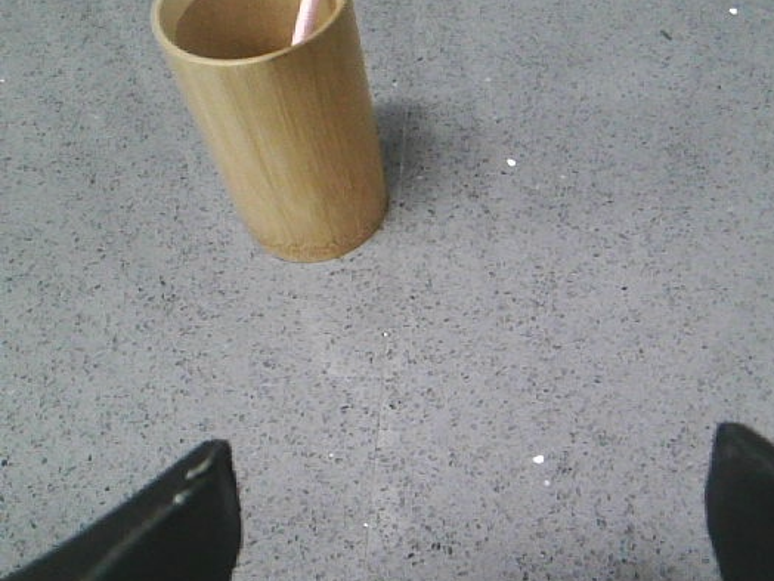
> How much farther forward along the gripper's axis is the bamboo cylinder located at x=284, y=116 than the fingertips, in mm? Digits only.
205
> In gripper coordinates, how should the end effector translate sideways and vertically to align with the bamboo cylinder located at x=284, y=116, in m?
left: 0.080, then up: 0.032
